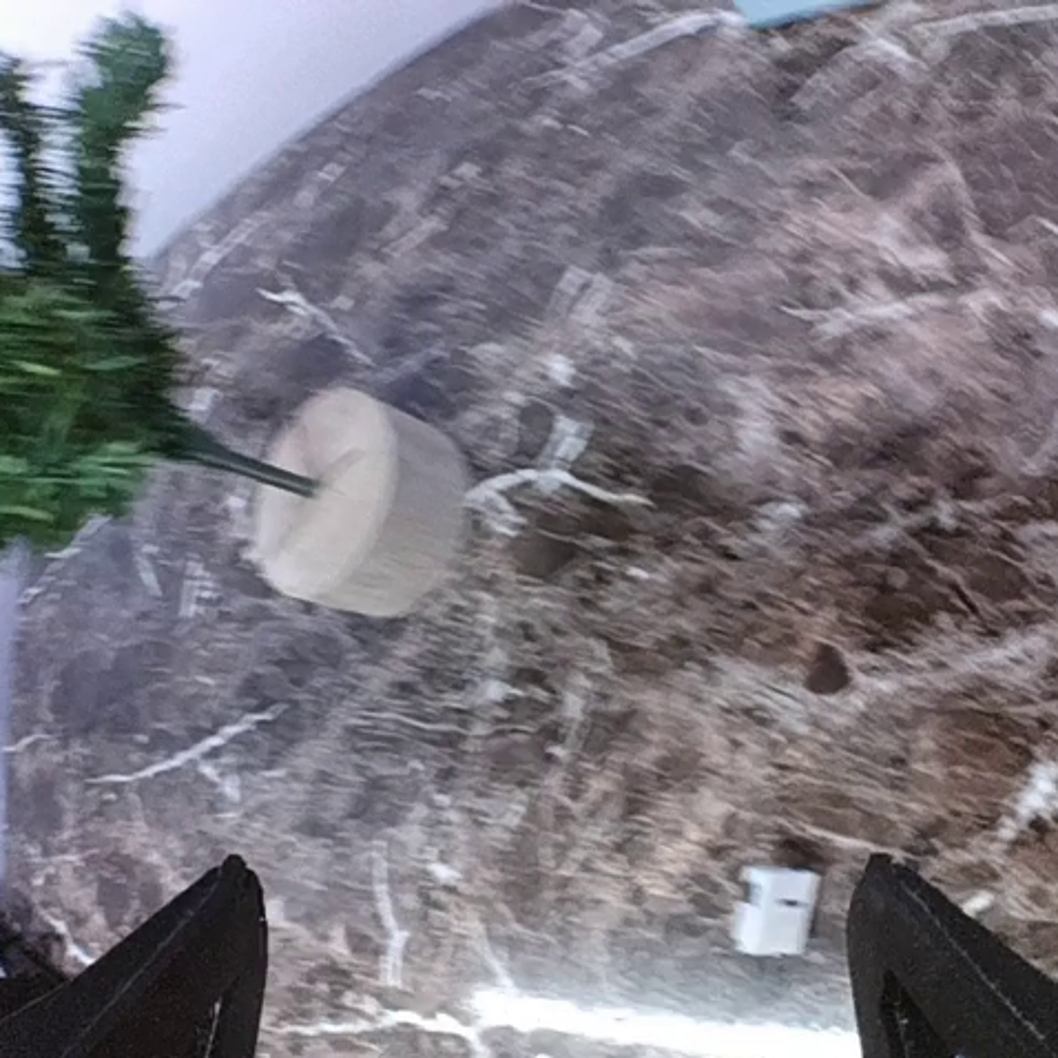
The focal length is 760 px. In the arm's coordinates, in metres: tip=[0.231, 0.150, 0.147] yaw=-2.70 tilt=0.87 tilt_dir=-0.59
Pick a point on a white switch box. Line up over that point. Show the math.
White switch box: at (775, 917)
Spot straight below the gripper: (813, 809)
Gap right in the picture ≈ -0.012 m
Gap up in the picture ≈ -0.035 m
Picture right, in the arm's axes = (cos(yaw), sin(yaw)) = (cos(-2.70), sin(-2.70)) = (-0.904, -0.427)
Picture up, in the arm's axes = (-sin(yaw), cos(yaw)) = (0.427, -0.904)
Move = gap right * picture right + gap up * picture up = -0.012 * (-0.904, -0.427) + (-0.035) * (0.427, -0.904) = (-0.004, 0.037) m
Target = tip + move = (0.231, 0.150) + (-0.004, 0.037) = (0.227, 0.187) m
Distance to move = sqrt((-0.004)^2 + 0.037^2) = 0.037 m
Lined up already (within 0.02 m)? 0.037 >= 0.02, so no
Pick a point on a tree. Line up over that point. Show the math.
Tree: at (23, 353)
Spot straight below the gripper: (813, 809)
Gap right in the picture ≈ -0.129 m
Gap up in the picture ≈ 0.109 m
Picture right, in the arm's axes = (cos(yaw), sin(yaw)) = (cos(-2.70), sin(-2.70)) = (-0.904, -0.427)
Picture up, in the arm's axes = (-sin(yaw), cos(yaw)) = (0.427, -0.904)
Move = gap right * picture right + gap up * picture up = -0.129 * (-0.904, -0.427) + 0.109 * (0.427, -0.904) = (0.163, -0.043) m
Target = tip + move = (0.231, 0.150) + (0.163, -0.043) = (0.394, 0.107) m
Distance to move = sqrt(0.163^2 + (-0.043)^2) = 0.169 m
Lined up already (within 0.02 m)? 0.169 >= 0.02, so no
